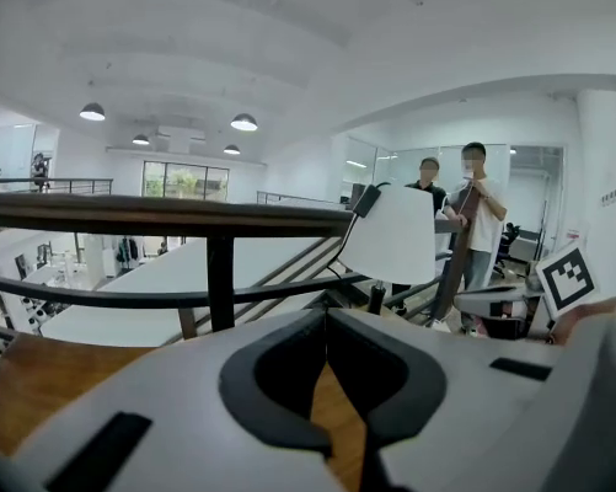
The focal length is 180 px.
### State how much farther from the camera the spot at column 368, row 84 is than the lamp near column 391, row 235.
150 cm

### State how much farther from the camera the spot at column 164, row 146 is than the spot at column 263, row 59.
217 cm

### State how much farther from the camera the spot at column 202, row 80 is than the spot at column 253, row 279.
80 cm

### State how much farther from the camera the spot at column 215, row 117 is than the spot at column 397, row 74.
304 cm

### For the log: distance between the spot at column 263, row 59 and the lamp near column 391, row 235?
431 cm

